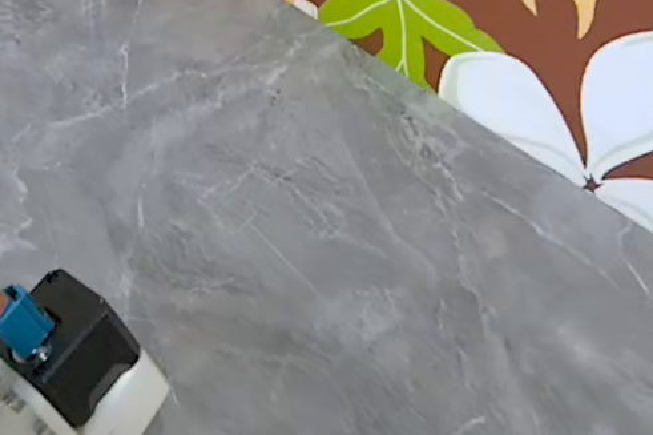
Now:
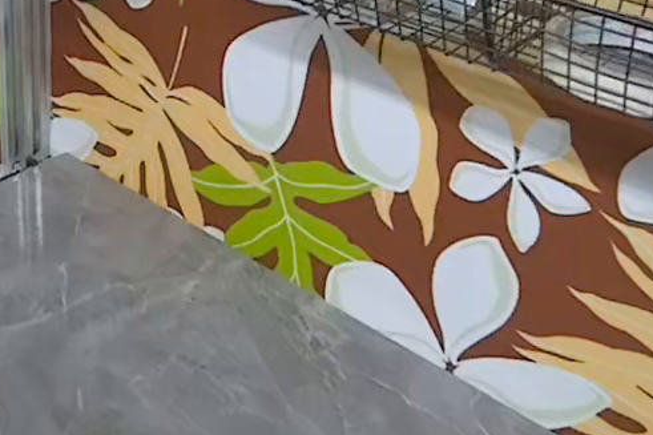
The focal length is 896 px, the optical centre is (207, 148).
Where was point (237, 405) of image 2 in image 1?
[329, 228]
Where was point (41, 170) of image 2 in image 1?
out of view
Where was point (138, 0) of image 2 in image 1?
out of view
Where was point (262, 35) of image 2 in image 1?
out of view
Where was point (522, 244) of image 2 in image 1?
out of view
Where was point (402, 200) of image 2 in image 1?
out of view
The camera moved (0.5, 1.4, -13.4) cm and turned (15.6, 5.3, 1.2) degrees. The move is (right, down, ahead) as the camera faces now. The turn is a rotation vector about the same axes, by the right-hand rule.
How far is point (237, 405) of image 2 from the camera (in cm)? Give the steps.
Same point in image 1: (329, 228)
Lens distortion: small, but non-square pixels can throw off triangulation
Estimated depth ≈ 63.1 cm
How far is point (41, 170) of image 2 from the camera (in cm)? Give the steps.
Same point in image 1: out of view, so can't triangulate
Estimated depth ≈ 87.9 cm
